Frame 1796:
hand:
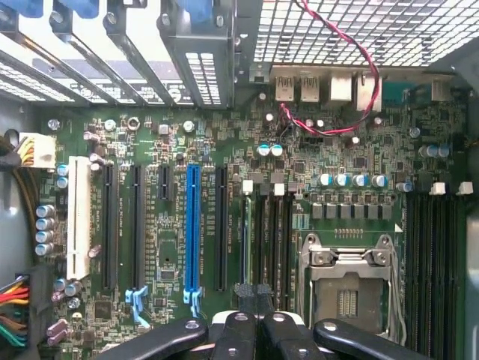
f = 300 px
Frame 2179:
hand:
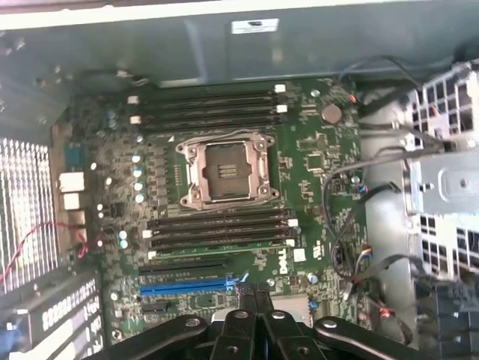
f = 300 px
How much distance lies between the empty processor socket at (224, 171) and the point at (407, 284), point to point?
Approximately 0.242 m
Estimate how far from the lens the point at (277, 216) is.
Approximately 0.311 m
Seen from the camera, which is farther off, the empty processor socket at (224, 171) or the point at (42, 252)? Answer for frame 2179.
The empty processor socket at (224, 171)
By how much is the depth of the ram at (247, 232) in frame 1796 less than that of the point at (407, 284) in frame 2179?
0.118 m
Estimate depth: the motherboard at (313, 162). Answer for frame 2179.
Approximately 0.314 m
